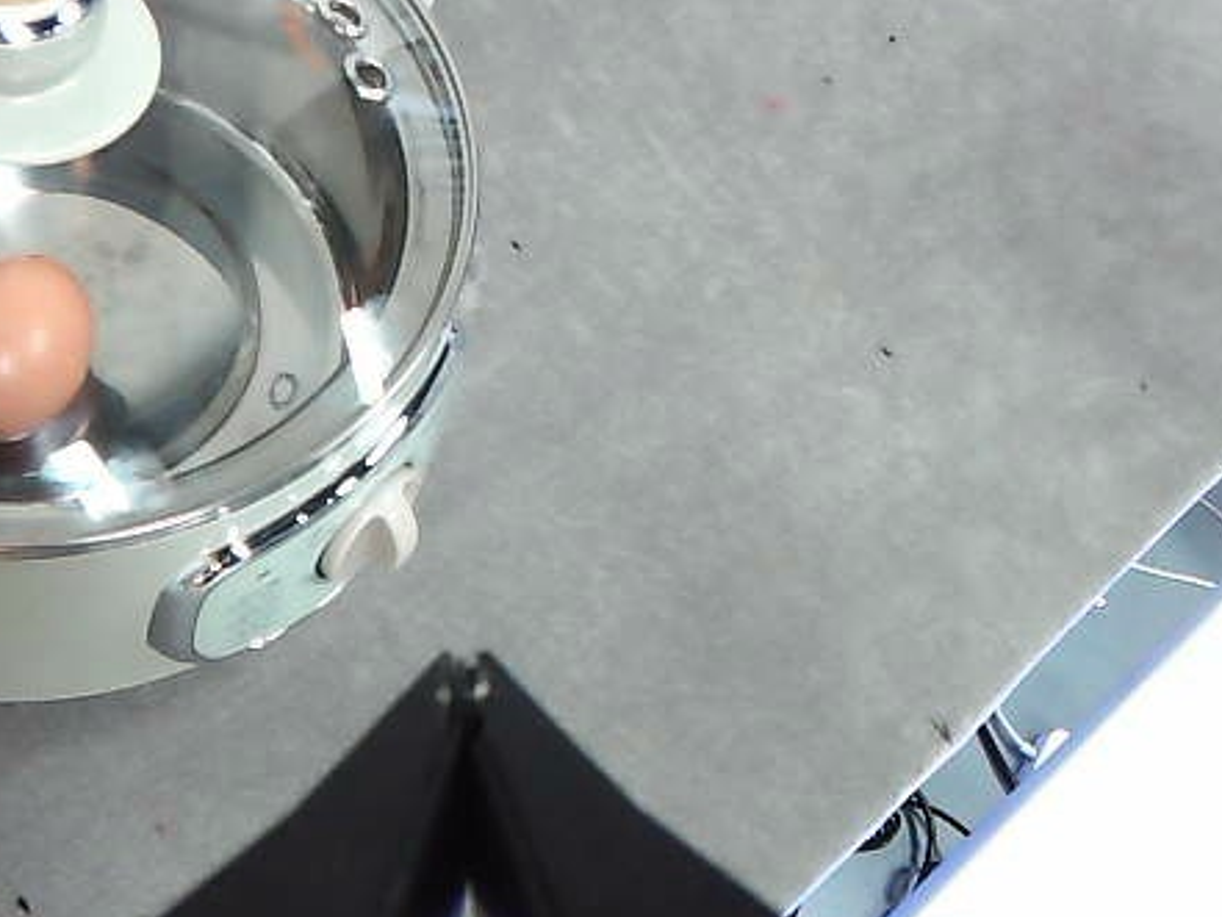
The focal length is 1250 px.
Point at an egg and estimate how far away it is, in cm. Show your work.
Location: (9, 350)
Opposite edges: (9, 259), (9, 439)
Size in the image = 439 - 259 = 180 px
Real size ~ 5.1 cm
Distance = focal length * real size / size in the image = 1250 * 5.1 / 180 = 35.4 cm
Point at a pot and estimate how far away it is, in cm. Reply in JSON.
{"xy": [139, 67], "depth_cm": 29.8}
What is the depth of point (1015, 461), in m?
0.516
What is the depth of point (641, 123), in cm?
55.5
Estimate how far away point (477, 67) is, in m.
0.548
